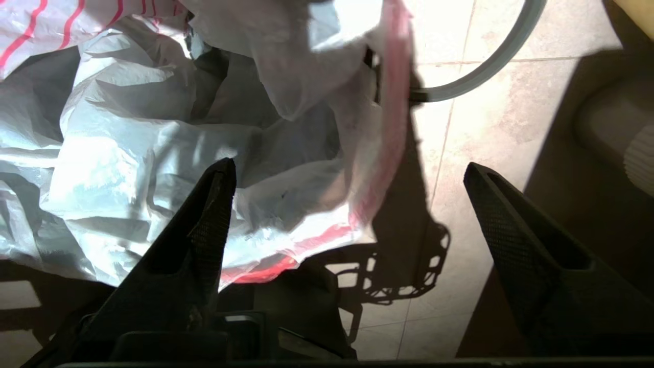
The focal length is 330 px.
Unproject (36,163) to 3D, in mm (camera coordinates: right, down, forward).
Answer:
(-157, -12, 176)

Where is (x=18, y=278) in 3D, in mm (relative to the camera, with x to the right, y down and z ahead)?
(-452, 136, 481)

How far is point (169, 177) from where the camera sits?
198 millimetres

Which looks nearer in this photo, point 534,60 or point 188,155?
point 188,155

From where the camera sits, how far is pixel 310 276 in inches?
24.59

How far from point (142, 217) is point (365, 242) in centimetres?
45.5

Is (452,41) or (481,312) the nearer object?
(452,41)

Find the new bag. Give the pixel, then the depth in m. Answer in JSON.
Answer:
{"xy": [154, 154], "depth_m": 0.190}

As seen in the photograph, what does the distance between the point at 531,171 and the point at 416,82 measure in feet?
0.916

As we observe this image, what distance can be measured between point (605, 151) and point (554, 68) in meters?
0.141

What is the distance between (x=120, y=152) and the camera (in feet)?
0.597

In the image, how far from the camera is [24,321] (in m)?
0.527

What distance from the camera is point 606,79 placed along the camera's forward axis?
1.566ft

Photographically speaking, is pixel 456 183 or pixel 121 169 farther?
pixel 456 183

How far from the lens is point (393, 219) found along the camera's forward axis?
58.2 cm

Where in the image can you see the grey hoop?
[490,62]

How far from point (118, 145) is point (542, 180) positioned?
0.628 m

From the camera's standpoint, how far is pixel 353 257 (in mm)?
623

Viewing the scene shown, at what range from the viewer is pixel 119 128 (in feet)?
0.591
